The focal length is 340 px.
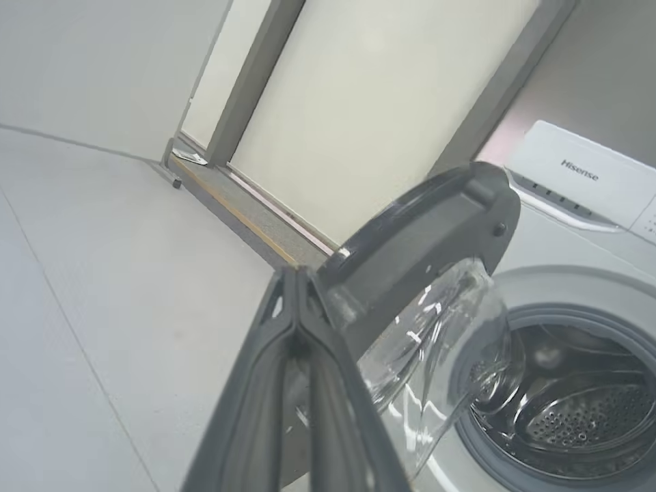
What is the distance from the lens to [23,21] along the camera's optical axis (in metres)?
1.113

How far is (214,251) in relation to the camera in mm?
1527

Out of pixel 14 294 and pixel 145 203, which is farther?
pixel 145 203

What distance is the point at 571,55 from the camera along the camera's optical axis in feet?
4.501

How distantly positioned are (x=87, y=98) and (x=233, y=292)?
115.2 cm

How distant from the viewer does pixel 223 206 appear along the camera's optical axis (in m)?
1.837

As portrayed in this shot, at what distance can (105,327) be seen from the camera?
2.773 ft

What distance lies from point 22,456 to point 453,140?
172.3 cm

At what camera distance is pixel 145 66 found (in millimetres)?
1507

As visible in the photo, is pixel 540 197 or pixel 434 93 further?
pixel 434 93

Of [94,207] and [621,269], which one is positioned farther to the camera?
[94,207]

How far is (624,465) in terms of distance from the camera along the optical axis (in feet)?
1.822

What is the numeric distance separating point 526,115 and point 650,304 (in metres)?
1.214

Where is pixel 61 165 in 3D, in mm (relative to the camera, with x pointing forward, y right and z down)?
(1460, -1257, -378)

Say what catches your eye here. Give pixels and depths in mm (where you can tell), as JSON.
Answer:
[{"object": "doorway threshold", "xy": [237, 211], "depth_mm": 1795}, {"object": "washing machine door", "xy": [414, 239]}, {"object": "white washing machine", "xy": [585, 288], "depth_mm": 536}]

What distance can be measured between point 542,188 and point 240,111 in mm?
1940

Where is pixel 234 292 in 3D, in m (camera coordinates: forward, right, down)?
(1.326, -0.374, 0.188)

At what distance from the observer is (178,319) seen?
102.3 centimetres
